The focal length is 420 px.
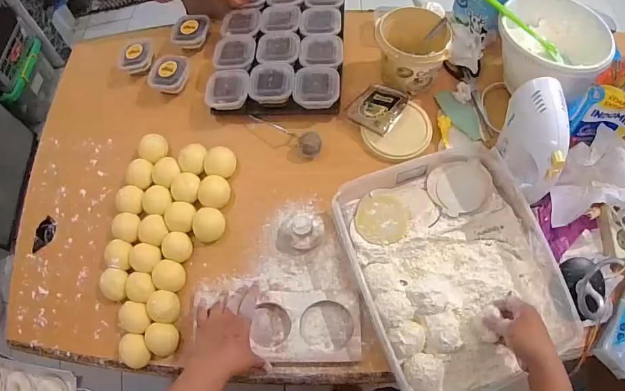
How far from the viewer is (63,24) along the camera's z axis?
1711mm

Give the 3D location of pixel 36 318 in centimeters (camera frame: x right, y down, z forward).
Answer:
(-52.6, 22.7, 63.4)

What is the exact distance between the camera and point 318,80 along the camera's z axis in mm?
719

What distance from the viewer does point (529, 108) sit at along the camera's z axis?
1.740ft

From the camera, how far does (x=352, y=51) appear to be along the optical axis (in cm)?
78.9

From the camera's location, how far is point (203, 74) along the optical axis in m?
0.814

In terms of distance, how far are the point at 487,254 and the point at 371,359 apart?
0.244 metres

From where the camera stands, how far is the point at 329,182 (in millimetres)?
699

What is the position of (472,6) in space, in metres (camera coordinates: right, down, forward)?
(0.307, -0.372, 0.713)

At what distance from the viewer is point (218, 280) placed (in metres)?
0.643

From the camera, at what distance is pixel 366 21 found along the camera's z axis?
79.3 cm

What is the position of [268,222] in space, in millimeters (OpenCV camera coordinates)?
(-72, 43, 673)

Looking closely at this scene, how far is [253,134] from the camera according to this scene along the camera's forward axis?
730 mm

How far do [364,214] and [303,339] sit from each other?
0.694 ft
